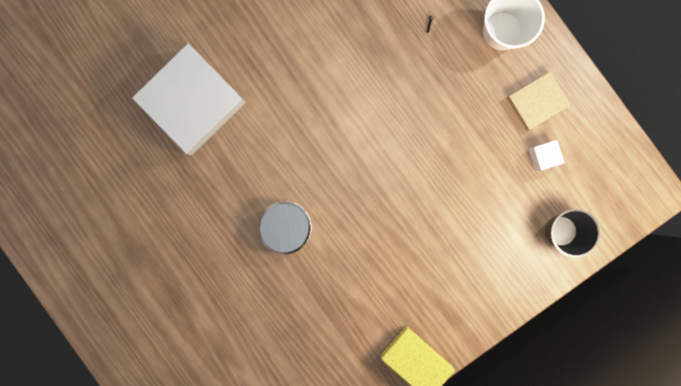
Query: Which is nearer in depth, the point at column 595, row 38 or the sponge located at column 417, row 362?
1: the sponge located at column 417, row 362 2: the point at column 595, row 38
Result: 1
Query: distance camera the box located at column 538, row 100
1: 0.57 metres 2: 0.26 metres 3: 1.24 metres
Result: 3
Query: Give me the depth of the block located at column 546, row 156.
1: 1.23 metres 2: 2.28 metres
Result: 1
